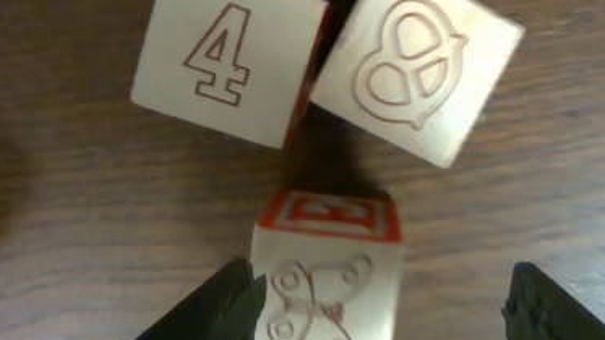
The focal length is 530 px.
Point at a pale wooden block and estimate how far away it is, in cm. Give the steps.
Location: (234, 31)
Opposite edges: (149, 26), (308, 76)
Span in pixels = sqrt((308 - 149)^2 + (76 - 26)^2) = 167 px
Real span: about 3.1 cm
Depth = focal length * real span / span in pixels = 530 * 3.1 / 167 = 9.8 cm
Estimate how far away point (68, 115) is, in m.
0.132
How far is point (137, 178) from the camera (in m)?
0.134
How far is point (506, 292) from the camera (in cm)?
13.9
